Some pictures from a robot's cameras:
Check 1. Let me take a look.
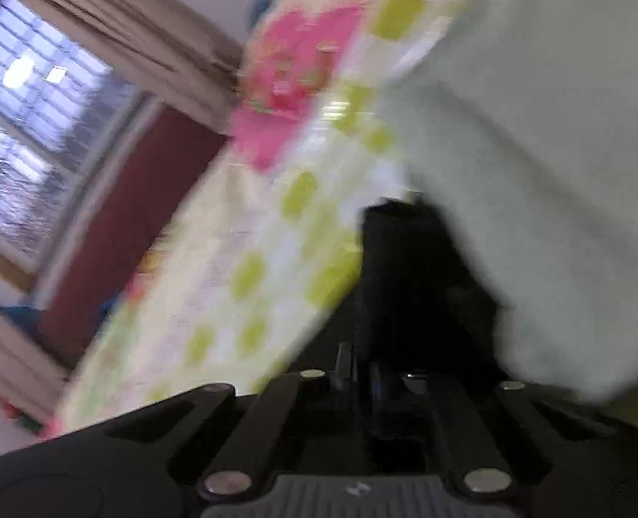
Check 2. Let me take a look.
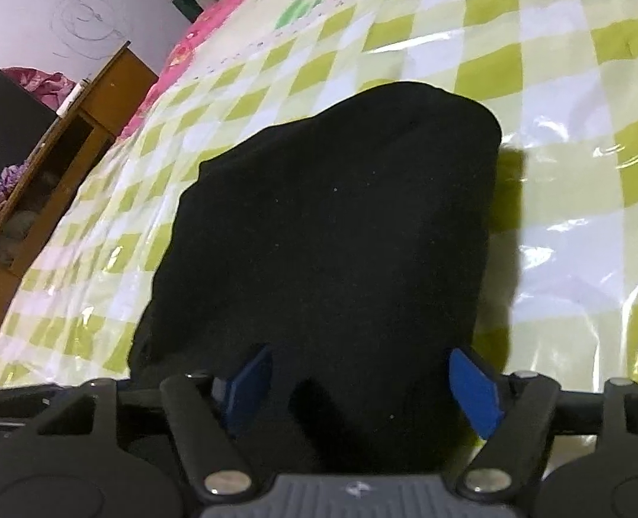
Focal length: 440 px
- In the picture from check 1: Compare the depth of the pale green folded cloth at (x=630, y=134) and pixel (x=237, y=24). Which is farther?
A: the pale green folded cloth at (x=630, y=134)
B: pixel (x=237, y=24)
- B
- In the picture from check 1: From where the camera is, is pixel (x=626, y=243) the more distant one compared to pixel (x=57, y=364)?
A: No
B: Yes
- A
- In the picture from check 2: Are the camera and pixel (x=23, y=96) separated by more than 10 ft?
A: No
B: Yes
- A
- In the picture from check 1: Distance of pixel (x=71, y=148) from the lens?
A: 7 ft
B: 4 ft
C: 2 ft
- A
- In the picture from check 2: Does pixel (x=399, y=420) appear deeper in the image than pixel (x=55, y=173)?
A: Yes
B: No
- B
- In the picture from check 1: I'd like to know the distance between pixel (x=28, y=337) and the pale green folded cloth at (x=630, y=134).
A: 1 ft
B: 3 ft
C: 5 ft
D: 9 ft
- D
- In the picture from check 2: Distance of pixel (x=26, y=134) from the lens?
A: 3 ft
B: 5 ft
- B
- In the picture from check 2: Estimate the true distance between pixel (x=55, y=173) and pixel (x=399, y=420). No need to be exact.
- 6 ft.
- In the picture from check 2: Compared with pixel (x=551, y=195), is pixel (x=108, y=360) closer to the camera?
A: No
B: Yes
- A
